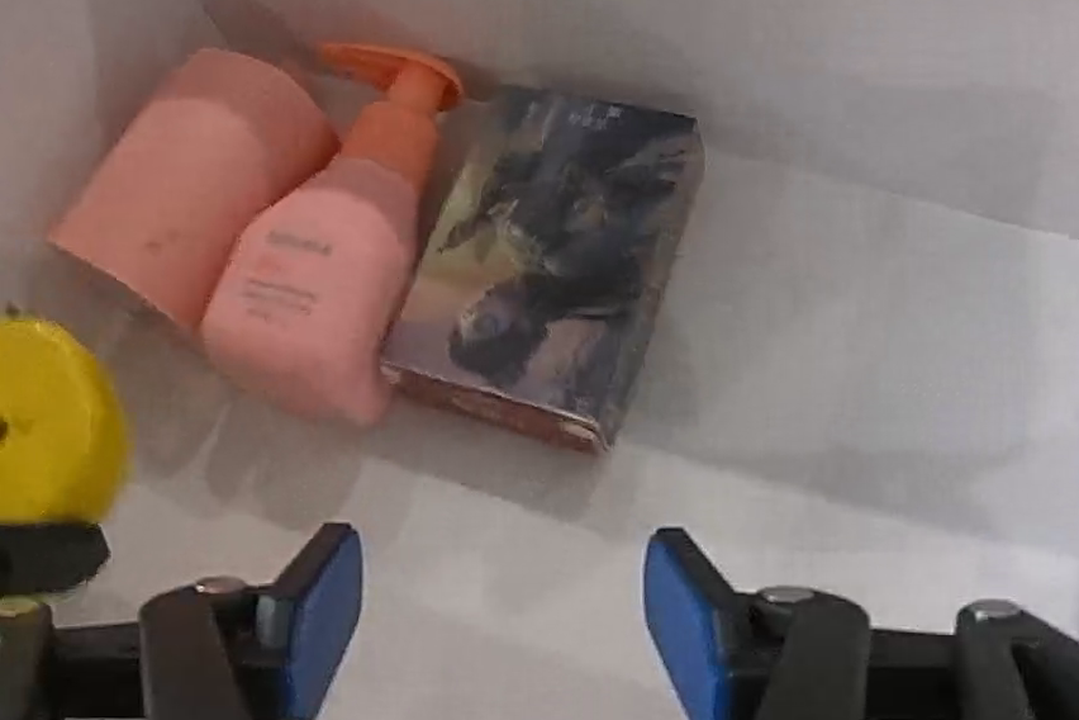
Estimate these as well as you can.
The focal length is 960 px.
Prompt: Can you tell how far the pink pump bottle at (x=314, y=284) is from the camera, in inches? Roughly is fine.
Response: 9 inches

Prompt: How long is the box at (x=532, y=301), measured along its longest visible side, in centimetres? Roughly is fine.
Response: 9 centimetres

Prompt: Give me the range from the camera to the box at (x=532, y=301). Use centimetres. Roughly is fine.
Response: 22 centimetres

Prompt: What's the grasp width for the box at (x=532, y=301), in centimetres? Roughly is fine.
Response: 6 centimetres

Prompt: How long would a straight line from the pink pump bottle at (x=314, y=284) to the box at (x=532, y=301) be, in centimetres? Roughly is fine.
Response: 5 centimetres

